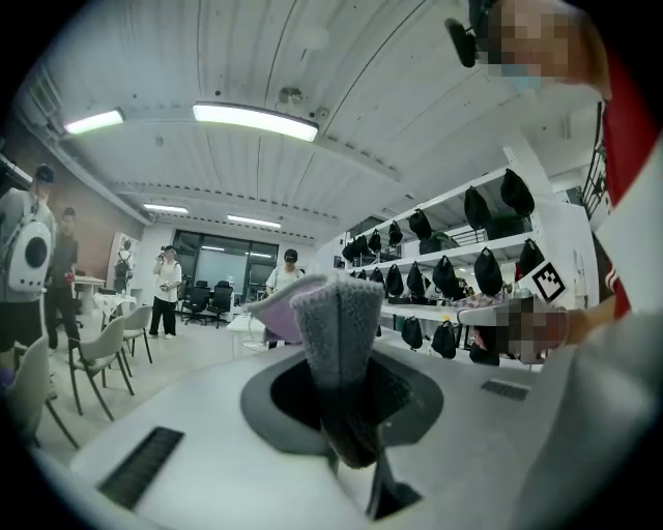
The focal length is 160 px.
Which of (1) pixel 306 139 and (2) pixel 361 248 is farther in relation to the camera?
(2) pixel 361 248

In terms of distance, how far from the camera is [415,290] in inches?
41.54

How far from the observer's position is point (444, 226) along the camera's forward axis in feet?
4.696

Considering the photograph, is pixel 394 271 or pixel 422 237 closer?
pixel 422 237

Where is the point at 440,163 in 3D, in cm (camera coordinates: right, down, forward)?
(148.1, -140.0, 169.6)

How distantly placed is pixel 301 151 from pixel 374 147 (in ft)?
3.116

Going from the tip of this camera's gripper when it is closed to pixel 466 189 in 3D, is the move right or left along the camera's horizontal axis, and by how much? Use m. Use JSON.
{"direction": "right", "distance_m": 0.818}

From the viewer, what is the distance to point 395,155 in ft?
5.747

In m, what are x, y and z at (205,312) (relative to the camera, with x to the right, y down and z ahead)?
(-3.451, 1.316, 3.373)

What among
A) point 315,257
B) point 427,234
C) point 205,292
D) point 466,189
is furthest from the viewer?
point 315,257

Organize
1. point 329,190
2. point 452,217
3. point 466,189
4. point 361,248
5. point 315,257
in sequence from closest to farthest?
point 466,189, point 452,217, point 361,248, point 329,190, point 315,257

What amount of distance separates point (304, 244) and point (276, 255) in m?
0.998

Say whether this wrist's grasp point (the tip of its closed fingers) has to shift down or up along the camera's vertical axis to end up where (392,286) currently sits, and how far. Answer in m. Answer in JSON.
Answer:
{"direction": "down", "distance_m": 0.142}

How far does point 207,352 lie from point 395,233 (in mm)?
3006

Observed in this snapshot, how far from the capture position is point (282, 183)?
248.7 centimetres

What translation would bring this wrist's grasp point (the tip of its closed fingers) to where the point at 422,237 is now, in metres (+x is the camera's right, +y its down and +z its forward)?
(0.674, -0.253, 1.000)

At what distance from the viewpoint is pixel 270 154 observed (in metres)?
1.827

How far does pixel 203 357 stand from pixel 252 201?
299.1 cm

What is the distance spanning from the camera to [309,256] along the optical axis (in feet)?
16.986

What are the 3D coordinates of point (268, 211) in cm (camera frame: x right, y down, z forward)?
(-141.0, -111.1, 311.1)

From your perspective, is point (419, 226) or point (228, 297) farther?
point (228, 297)

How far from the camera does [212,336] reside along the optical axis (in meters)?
2.405

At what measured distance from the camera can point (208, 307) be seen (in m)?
3.177

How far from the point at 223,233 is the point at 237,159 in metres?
2.745

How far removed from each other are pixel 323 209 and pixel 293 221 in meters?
1.033

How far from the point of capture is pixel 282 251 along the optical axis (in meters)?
4.779

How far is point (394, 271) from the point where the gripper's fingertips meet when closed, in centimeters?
127.6
